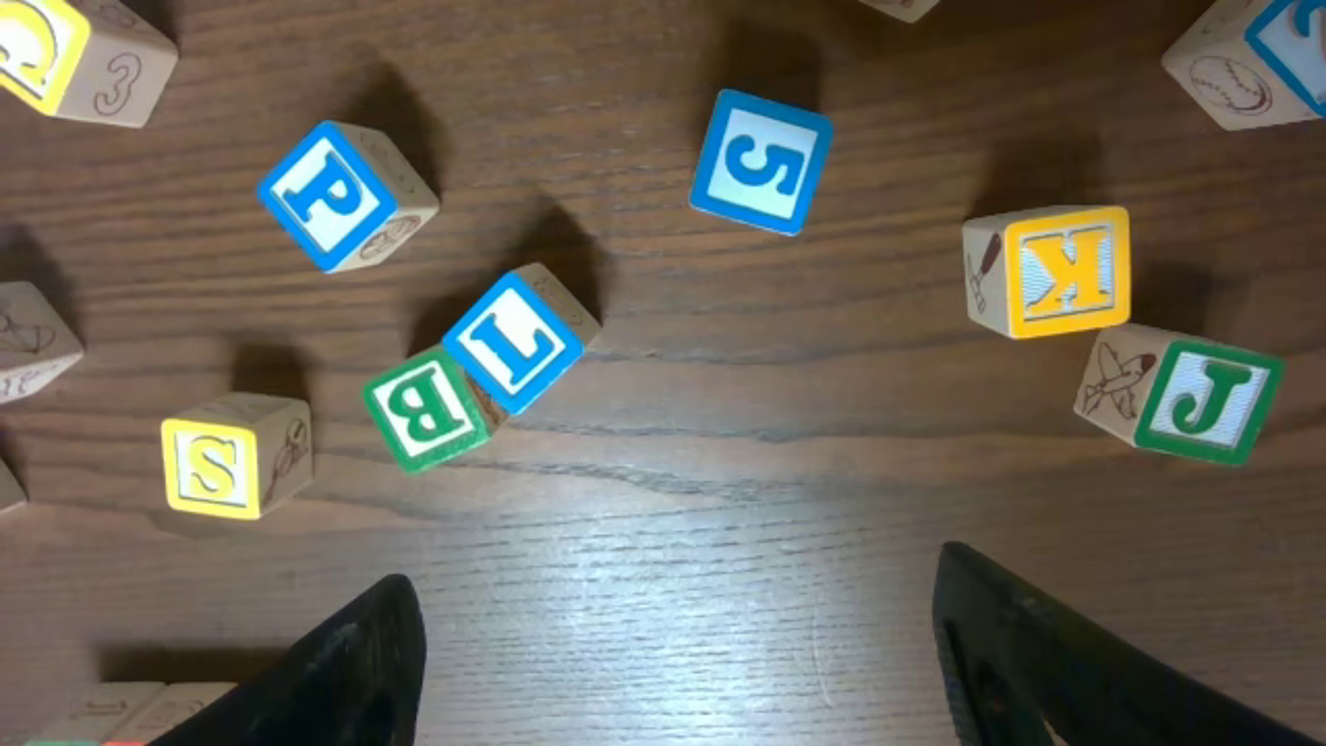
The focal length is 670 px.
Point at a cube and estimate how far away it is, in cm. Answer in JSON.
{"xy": [347, 197], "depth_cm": 17.9}
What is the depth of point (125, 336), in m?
0.23
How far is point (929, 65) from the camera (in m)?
0.19
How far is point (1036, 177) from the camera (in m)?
0.19
